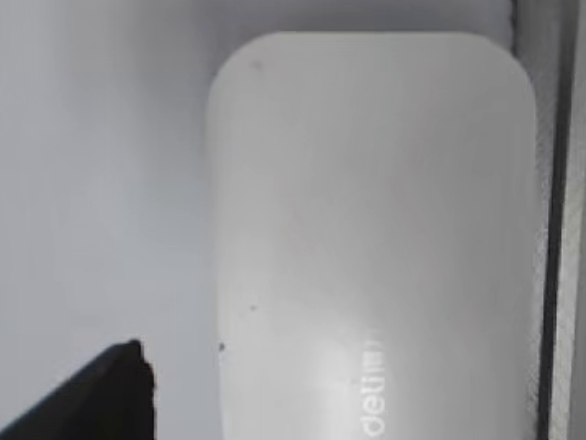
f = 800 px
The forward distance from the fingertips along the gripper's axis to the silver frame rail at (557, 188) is 7.7cm.
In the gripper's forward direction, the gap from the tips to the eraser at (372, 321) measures 4.0cm.
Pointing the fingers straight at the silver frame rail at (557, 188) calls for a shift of 4.4cm to the right and 0.2cm up.
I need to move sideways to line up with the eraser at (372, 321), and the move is 0.1cm to the left.
